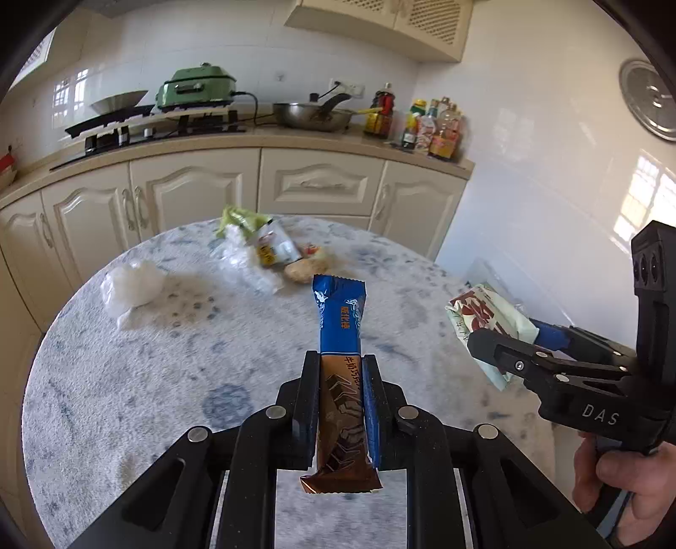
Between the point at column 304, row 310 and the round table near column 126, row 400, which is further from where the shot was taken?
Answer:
The point at column 304, row 310.
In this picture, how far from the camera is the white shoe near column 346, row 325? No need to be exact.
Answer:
No white shoe visible.
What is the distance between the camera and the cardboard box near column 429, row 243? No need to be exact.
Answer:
No cardboard box in this image.
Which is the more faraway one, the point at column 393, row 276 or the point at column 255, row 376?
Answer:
The point at column 393, row 276.
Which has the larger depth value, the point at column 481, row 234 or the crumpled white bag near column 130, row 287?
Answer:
The point at column 481, row 234.
